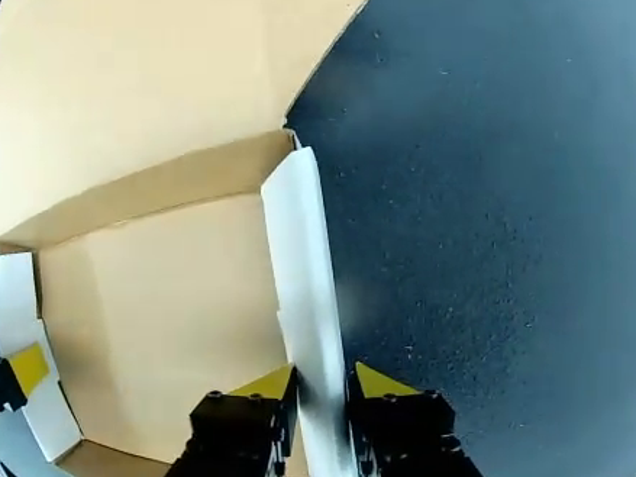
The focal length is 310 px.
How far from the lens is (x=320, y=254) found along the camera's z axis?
3.22 inches

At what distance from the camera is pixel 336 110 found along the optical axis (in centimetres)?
11.3

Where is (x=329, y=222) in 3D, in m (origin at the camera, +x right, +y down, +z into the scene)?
(0.004, -0.006, 0.113)

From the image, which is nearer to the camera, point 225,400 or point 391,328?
point 225,400

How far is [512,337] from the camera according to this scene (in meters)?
0.103

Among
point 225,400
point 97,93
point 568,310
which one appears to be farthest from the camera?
point 97,93

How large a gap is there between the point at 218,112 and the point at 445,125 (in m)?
0.093

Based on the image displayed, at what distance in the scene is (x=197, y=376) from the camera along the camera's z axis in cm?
12.0

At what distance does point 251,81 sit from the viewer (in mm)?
116

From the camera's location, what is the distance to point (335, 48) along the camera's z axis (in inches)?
4.47

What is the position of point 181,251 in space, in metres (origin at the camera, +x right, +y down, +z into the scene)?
(-0.058, 0.005, 0.122)

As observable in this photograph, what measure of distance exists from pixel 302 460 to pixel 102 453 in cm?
13.3

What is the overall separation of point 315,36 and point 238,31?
0.037 metres

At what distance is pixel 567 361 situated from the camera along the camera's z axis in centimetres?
9.8

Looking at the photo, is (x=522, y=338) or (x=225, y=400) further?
(x=522, y=338)

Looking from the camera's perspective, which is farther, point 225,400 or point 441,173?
point 441,173

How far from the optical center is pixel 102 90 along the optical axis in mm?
123

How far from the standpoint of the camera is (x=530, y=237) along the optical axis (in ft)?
0.337

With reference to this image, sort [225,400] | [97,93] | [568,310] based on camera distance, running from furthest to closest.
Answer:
[97,93]
[568,310]
[225,400]

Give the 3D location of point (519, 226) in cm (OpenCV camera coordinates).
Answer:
(8.0, -0.6, 10.3)

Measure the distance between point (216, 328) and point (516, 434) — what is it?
15.0cm

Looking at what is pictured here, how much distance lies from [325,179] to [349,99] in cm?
3.5

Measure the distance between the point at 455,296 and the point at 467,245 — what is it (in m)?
0.020
